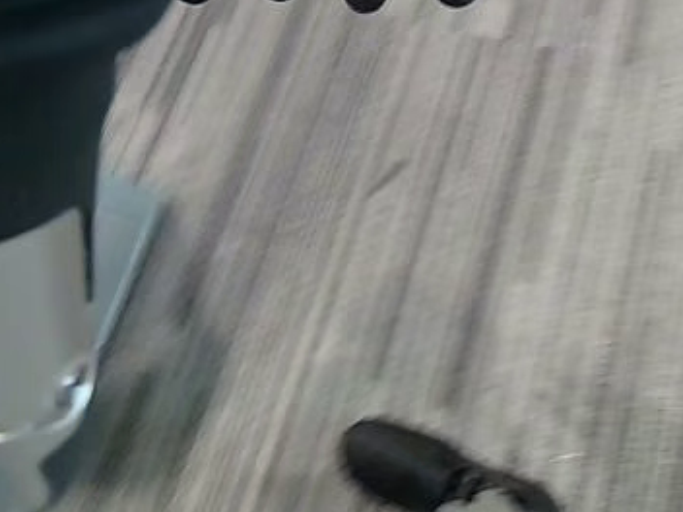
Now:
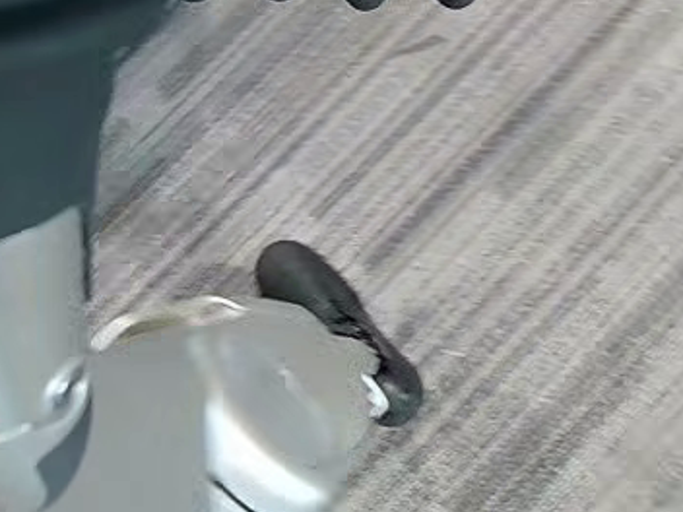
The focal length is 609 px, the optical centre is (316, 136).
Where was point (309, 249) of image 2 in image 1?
[382, 419]
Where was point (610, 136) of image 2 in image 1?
[587, 187]
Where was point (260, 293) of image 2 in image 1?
[358, 487]
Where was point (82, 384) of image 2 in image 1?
on the gripper
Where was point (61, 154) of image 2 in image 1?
on the gripper
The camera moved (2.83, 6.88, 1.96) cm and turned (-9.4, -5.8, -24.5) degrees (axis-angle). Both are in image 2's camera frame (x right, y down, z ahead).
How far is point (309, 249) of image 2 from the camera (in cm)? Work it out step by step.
In image 1: (382, 419)
Lens distortion: small
With the camera's turn undone = (382, 419) rotated by (9.4, 5.8, 24.5) degrees = (340, 323)
Disparity in y = 323 − 249 = 74 px
Pixels from centre = 323 − 136 = 187 px
Depth = (focal length × move down − pixels from centre × move ahead) ÷ disparity = (609 × 6.88 − 187 × 1.96) ÷ 74 = (4189.92 − 366.52) ÷ 74 = 3823.4 ÷ 74 = 51.7 cm
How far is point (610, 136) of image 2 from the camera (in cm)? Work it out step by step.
In image 1: (587, 187)
Lens distortion: small
With the camera's turn undone = (587, 187) rotated by (9.4, 5.8, 24.5) degrees = (631, 215)
Disparity in y = 215 − 136 = 79 px
Pixels from centre = 215 − 136 = 79 px
Depth = (focal length × move down − pixels from centre × move ahead) ÷ disparity = (609 × 6.88 − 79 × 1.96) ÷ 79 = (4189.92 − 154.84) ÷ 79 = 4035.08 ÷ 79 = 51.1 cm
